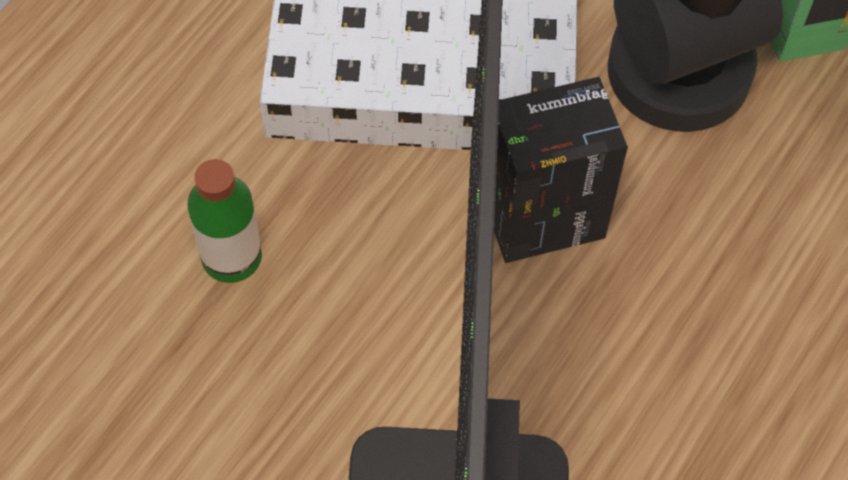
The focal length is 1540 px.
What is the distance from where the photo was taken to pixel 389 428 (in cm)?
120.7

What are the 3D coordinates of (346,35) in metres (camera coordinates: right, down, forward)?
(-0.067, -0.176, 1.324)

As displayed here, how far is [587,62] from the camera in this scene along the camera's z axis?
138.3 centimetres

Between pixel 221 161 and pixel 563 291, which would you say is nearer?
pixel 221 161

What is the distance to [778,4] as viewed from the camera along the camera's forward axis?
126.2 cm

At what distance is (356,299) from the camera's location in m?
1.270

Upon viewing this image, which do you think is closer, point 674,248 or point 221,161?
point 221,161

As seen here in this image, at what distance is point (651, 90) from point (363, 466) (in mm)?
412

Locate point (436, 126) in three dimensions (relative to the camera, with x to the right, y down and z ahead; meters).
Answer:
(0.011, -0.096, 1.307)

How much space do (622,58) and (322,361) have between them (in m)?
0.375

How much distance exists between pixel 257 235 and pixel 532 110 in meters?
0.248

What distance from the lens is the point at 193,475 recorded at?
3.928 feet

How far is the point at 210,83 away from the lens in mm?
1368

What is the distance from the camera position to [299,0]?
134.1 centimetres

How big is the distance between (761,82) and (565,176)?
288 millimetres

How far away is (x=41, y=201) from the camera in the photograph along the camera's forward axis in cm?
131.0

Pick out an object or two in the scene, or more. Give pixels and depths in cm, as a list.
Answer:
- box [556,169]: 116.7 cm

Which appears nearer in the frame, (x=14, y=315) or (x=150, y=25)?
(x=14, y=315)
